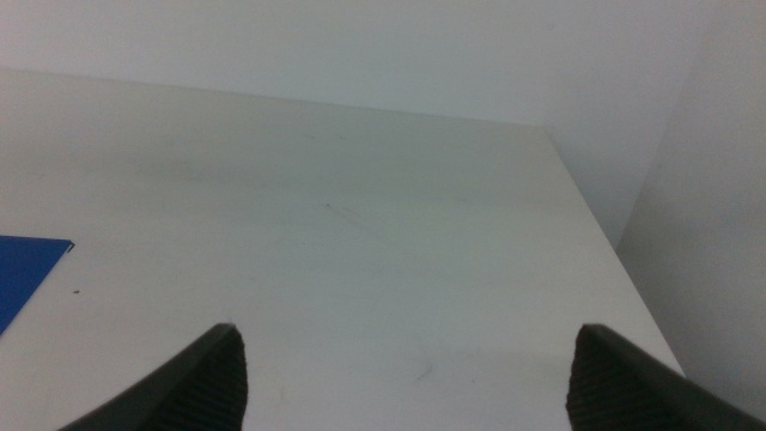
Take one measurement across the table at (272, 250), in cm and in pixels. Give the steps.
Physical size ≈ 39.7 cm
Edges: (71, 250), (613, 250)
Size in the image = 613 - 71 = 542 px
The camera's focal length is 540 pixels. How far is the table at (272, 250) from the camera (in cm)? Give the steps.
Depth = focal length * physical size / size in the image = 540 * 39.7 / 542 = 39.6 cm
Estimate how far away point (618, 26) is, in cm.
58.7
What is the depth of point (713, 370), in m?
0.52
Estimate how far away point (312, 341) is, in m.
0.31
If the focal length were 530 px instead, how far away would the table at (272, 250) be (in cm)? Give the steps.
Depth = focal length * physical size / size in the image = 530 * 39.7 / 542 = 38.8 cm
